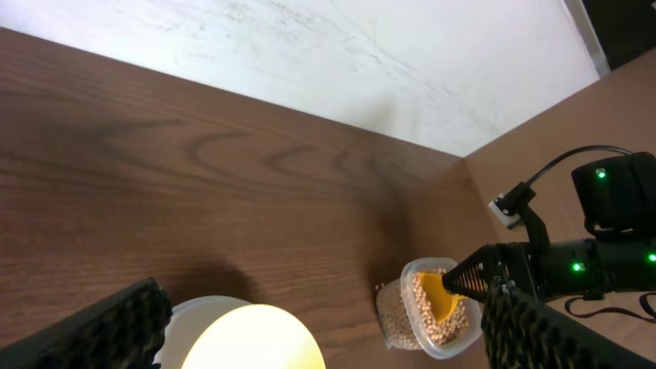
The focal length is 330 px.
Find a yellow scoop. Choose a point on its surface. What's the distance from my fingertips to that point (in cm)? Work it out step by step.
Where the fingertips would meet: pixel (327, 303), depth ≈ 9.5 cm
Yellow scoop: pixel (436, 295), depth ≈ 44.9 cm
Forward = object depth - fingertip depth = 44.9 - 9.5 = 35.4 cm
Right of the fingertips ≈ 14.3 cm
Down from the fingertips ≈ 11.6 cm
Distance = √(forward² + right² + down²) = √(35.4² + 14.3² + 11.6²) = 39.9 cm
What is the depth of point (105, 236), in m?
0.278
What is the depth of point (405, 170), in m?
0.697
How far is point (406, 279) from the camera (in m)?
0.412
